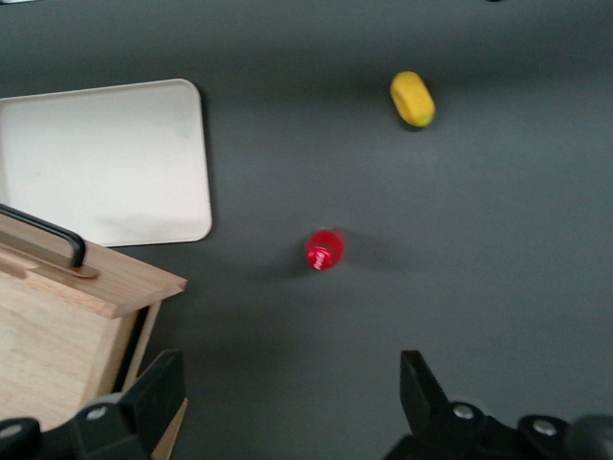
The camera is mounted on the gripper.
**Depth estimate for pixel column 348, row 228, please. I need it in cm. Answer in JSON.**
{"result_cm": 60.7}

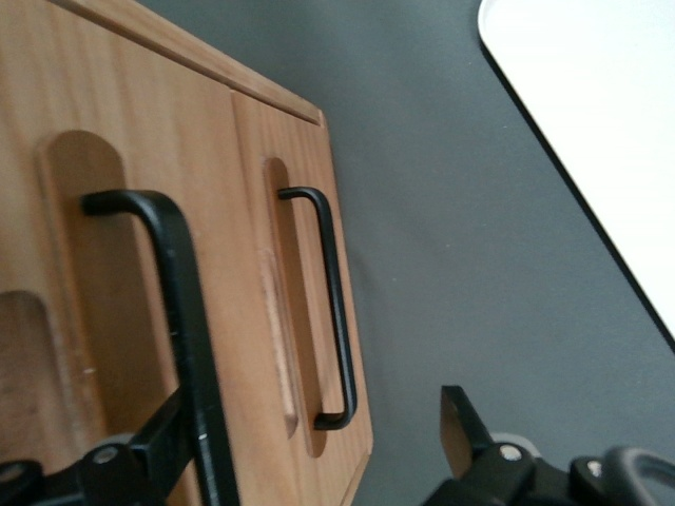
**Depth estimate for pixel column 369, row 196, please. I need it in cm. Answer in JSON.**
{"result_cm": 38.1}

